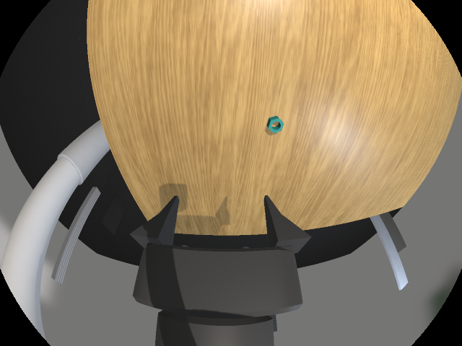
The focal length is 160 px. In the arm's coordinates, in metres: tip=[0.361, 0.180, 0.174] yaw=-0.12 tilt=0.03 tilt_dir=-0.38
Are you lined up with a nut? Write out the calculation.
Nut: pixel (276, 127)
Where the gripper would land: (222, 137)
Gap right in the image ~ 0.074 m
Gap up in the image ~ 0.017 m
Image right, in the arm's axes = (cos(yaw), sin(yaw)) = (cos(-0.12), sin(-0.12)) = (0.993, -0.120)
Image up, in the arm's axes = (-sin(yaw), cos(yaw)) = (0.120, 0.993)
Move = gap right * image right + gap up * image up = 0.074 * (0.993, -0.120) + 0.017 * (0.120, 0.993) = (0.076, 0.008) m
Goal = tip + move = (0.361, 0.180) + (0.076, 0.008) = (0.437, 0.188) m
Distance to move = sqrt(0.076**2 + 0.008**2) = 0.076 m
Lined up (within 0.02 m)? 0.076 >= 0.02, so no
